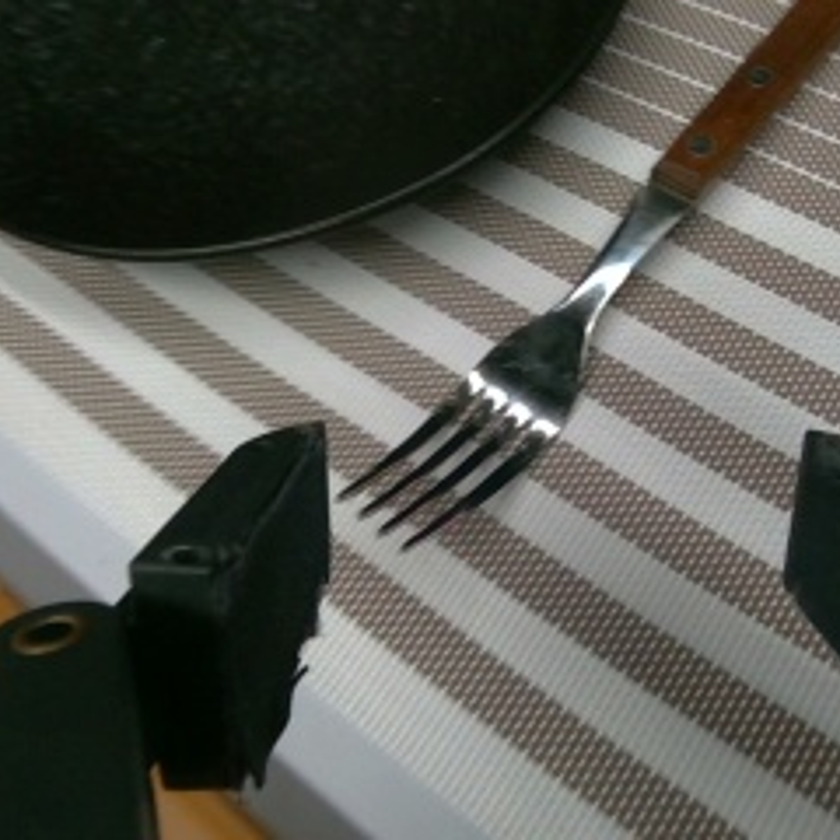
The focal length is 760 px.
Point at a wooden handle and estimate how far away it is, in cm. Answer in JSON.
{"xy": [771, 71], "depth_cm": 19.0}
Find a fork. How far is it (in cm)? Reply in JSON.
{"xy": [505, 411], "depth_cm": 17.1}
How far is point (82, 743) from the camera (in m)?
0.053
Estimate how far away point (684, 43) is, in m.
0.209
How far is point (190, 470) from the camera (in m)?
0.174
